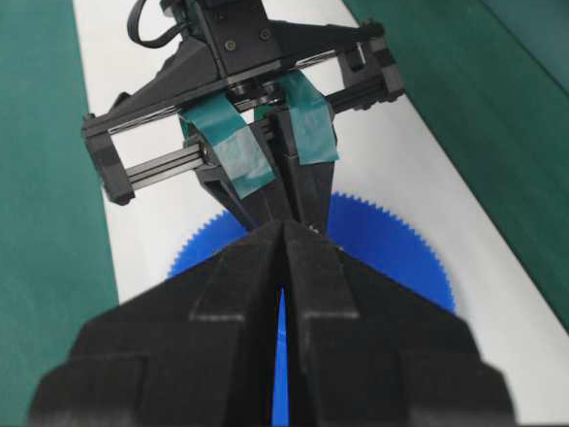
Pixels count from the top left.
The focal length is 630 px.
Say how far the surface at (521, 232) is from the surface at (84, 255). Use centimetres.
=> Approx. 23.1 centimetres.
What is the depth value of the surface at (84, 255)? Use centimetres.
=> Approx. 33.4 centimetres.
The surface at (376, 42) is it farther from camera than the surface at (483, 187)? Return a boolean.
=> False
